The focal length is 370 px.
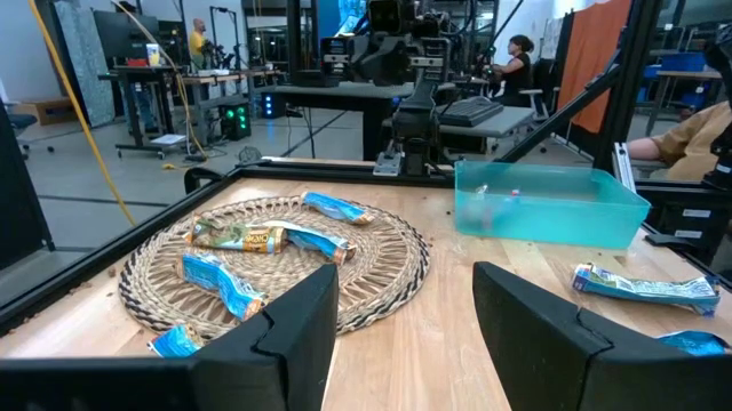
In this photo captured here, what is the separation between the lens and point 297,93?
1268 millimetres

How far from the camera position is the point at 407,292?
40.4cm

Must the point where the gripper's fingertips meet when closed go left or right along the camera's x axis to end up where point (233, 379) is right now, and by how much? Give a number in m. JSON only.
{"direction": "left", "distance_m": 0.026}

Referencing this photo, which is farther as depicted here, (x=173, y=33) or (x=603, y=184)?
(x=173, y=33)

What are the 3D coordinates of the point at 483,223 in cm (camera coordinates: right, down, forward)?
(16.6, 2.0, 54.1)

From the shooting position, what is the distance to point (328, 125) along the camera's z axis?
4956 millimetres

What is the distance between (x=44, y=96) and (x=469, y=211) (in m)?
6.717

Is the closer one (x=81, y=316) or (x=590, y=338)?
(x=590, y=338)

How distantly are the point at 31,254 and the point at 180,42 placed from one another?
2712 mm

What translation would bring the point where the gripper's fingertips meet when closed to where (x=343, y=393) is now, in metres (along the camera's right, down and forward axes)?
(-0.030, 0.124, 0.176)

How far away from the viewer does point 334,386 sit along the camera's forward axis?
0.955 feet

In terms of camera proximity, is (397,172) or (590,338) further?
(397,172)

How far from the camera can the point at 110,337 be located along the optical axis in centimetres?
33.8

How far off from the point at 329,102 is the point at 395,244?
84.8 cm

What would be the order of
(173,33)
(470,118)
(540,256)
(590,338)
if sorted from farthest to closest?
(173,33)
(470,118)
(540,256)
(590,338)

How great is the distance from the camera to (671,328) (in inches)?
14.09

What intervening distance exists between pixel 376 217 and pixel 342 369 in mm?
299

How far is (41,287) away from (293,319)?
1.504 feet

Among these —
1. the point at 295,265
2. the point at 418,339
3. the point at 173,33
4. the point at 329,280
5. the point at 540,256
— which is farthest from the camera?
the point at 173,33

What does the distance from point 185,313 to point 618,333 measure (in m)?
0.378

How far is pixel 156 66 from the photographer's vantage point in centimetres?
358.5

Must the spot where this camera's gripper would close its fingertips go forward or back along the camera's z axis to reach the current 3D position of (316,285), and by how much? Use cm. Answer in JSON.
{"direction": "back", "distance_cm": 2.1}

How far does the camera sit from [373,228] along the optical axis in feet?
1.782

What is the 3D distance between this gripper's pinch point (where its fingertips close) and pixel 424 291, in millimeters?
316

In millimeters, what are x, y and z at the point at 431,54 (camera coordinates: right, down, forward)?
(82, -203, 483)

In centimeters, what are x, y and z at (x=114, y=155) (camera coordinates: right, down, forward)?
(-296.9, -62.4, 428.2)

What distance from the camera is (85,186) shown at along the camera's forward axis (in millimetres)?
3311
